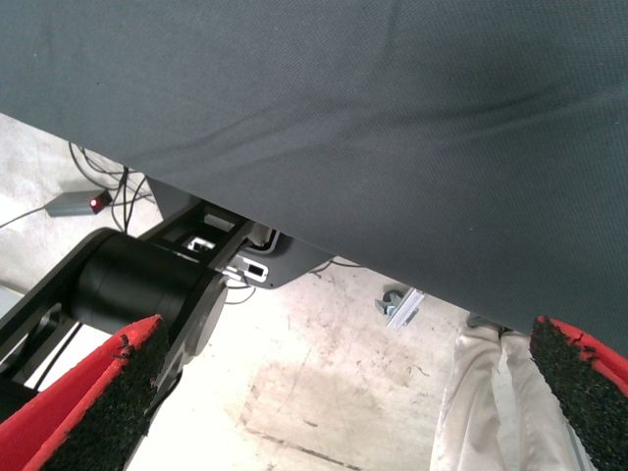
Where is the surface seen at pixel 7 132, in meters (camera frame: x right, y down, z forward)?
(-1.053, -0.373, 1.273)

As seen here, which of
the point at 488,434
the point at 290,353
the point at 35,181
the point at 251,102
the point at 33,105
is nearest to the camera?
the point at 251,102

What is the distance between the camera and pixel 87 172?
1.298 meters

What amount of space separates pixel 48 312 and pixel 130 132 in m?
0.356

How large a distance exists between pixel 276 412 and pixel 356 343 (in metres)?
0.788

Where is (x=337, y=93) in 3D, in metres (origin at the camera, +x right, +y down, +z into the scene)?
(0.007, -0.052, 0.131)

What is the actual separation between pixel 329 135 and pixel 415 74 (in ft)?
0.120

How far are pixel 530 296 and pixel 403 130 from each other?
0.094 m

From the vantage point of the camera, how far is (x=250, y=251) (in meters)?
0.931

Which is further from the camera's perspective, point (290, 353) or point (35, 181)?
point (290, 353)

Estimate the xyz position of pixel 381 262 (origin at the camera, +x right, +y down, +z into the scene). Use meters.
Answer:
(0.029, 0.009, 0.170)

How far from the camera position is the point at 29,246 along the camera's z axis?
5.280ft

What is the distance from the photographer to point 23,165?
1.342 m

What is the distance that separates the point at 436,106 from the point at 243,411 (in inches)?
87.92

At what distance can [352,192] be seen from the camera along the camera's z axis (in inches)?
6.02

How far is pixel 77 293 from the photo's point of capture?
0.431 metres

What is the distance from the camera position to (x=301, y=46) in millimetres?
125

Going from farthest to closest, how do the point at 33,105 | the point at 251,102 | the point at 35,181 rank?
the point at 35,181 > the point at 33,105 > the point at 251,102

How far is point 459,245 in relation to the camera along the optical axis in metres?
0.157

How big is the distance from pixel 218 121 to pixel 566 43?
0.387 feet

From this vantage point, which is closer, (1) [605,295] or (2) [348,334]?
(1) [605,295]

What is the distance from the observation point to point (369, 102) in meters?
0.131

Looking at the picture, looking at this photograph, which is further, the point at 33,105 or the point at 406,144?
the point at 33,105
